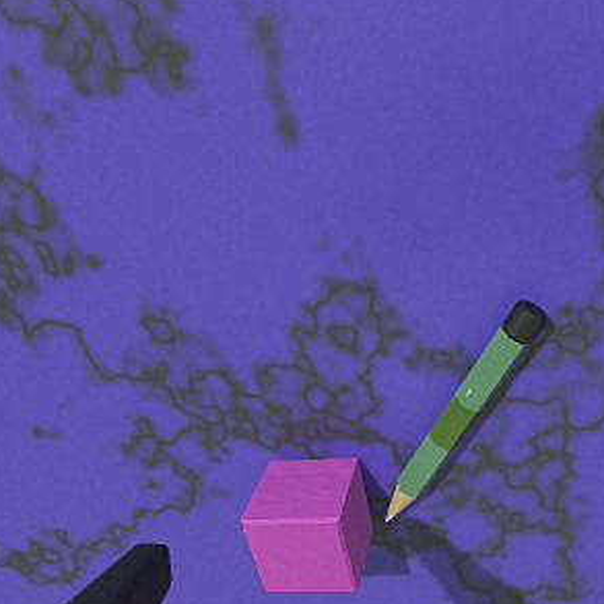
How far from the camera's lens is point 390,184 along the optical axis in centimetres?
16.8

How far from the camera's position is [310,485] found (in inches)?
7.74

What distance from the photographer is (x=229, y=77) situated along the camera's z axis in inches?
6.66

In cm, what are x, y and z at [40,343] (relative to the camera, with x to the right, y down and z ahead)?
(-8.5, 1.5, 22.1)

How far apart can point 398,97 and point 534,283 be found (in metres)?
0.061

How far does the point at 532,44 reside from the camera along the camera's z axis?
14.6 centimetres

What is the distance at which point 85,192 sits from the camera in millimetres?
194

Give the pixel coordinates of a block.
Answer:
(310, 526)

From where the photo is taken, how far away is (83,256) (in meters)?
0.203

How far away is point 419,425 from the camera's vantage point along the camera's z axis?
194 mm

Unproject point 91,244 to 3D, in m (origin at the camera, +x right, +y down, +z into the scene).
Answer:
(-0.061, -0.016, 0.200)

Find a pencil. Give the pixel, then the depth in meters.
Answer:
(468, 403), 0.176 meters

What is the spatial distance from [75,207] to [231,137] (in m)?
0.054

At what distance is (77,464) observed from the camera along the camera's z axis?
0.241 meters
